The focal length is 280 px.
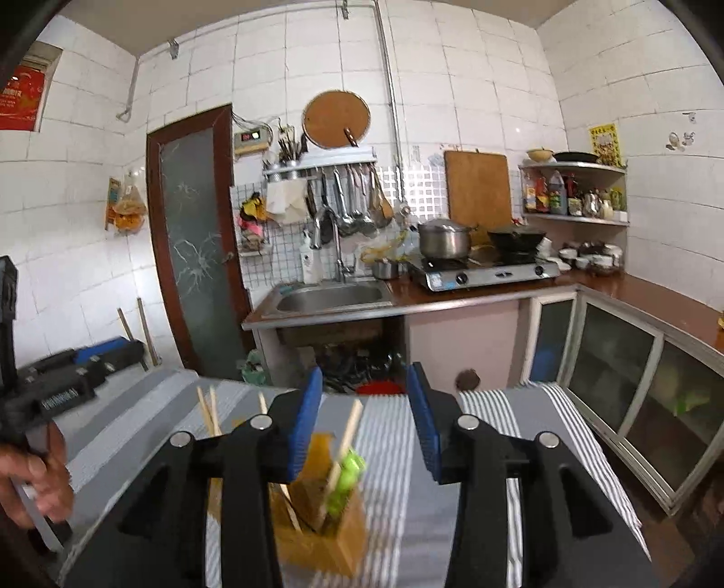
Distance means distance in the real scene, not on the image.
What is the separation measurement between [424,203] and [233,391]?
1340 millimetres

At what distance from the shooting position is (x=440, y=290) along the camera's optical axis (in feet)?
3.651

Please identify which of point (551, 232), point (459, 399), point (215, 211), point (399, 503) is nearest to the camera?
point (399, 503)

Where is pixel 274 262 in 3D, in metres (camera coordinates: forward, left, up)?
(1.514, 0.498, 0.197)

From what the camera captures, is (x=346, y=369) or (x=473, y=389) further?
(x=346, y=369)

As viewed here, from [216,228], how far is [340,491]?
1596mm

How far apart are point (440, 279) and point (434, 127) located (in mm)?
966

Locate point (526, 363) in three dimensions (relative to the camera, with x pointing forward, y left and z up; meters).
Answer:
(1.160, -0.800, -0.324)

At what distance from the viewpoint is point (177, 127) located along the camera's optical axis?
1211 mm

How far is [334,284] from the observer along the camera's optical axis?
55.29 inches

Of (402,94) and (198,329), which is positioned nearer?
(402,94)

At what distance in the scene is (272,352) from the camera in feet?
3.616

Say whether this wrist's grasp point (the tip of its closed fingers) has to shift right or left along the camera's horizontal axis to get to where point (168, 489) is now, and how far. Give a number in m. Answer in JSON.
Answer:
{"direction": "left", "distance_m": 0.051}

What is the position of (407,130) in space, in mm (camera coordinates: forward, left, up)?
(1359, -257, 948)

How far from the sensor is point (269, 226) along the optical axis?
57.31 inches

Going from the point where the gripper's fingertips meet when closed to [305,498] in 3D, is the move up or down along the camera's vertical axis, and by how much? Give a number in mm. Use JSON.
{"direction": "down", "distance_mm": 180}

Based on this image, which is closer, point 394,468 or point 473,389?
point 394,468

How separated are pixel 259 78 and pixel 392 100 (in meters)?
0.803

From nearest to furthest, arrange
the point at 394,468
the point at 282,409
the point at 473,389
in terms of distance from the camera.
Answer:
the point at 282,409 → the point at 394,468 → the point at 473,389

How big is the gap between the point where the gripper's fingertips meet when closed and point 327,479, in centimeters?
17.0

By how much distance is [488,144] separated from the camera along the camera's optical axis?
1406mm

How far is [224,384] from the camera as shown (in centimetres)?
57.6

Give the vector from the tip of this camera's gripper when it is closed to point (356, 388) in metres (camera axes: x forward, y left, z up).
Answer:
(1.253, 0.031, -0.434)

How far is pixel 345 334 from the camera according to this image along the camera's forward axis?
111.9cm

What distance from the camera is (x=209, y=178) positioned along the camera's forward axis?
4.432 ft

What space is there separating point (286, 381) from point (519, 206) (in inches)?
67.04

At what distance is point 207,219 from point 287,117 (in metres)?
0.751
